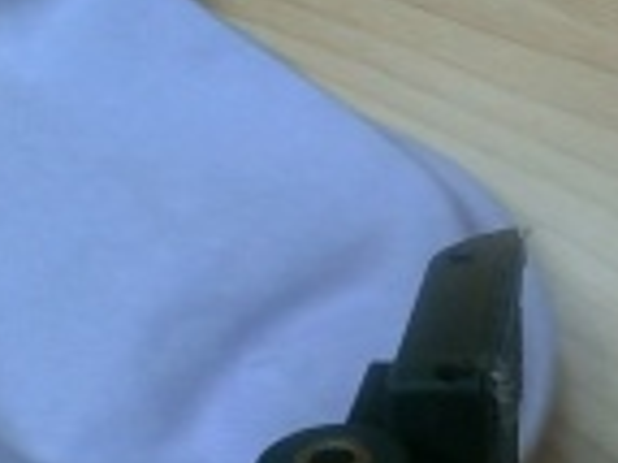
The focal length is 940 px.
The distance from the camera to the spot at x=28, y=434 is 150 mm.
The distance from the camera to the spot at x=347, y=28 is 190 mm.
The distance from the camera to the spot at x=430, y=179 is 147 mm.
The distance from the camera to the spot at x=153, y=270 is 152 mm.
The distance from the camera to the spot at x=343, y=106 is 171 mm.
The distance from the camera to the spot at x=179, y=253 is 151 mm.
